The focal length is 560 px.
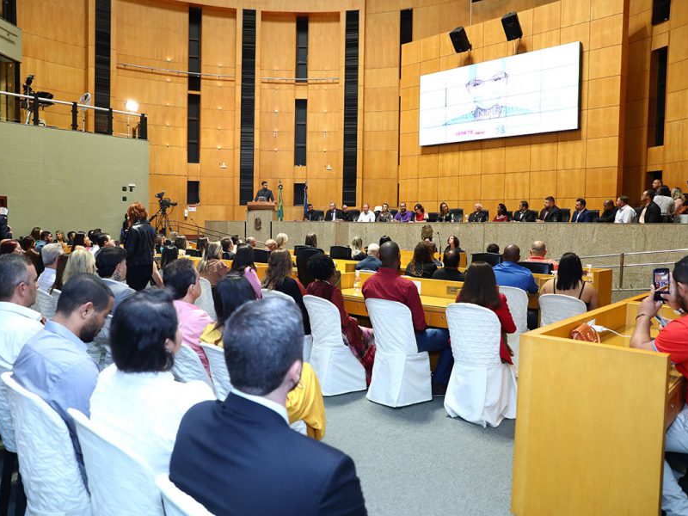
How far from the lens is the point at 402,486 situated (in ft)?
10.2

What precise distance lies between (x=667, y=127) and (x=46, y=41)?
1554 centimetres

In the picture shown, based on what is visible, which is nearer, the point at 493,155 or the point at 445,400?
the point at 445,400

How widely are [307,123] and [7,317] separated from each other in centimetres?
1594

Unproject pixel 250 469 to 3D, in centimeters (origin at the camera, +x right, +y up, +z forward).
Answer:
(-21, -47, 124)

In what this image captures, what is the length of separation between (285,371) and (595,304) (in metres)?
4.31

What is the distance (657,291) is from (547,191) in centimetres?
1131

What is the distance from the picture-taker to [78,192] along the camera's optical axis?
1304 cm

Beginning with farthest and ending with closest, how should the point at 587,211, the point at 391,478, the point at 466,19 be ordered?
the point at 466,19 > the point at 587,211 > the point at 391,478

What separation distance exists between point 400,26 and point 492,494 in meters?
16.4

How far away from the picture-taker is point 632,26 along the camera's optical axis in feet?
43.8

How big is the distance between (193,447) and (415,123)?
15.6 metres

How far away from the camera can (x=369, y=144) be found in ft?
56.9

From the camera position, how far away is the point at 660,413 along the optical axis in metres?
2.43

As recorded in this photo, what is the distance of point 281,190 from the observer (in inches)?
669

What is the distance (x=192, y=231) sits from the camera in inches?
666

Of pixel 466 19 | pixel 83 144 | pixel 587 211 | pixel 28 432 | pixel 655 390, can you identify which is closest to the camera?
pixel 28 432

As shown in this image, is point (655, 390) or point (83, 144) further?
point (83, 144)

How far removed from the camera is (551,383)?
272cm

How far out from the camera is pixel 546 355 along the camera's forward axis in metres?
2.74

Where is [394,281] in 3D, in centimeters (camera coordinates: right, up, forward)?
(41, -19, 453)

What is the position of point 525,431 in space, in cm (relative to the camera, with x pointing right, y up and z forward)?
(90, -86, 279)

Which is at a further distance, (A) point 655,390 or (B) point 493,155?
(B) point 493,155
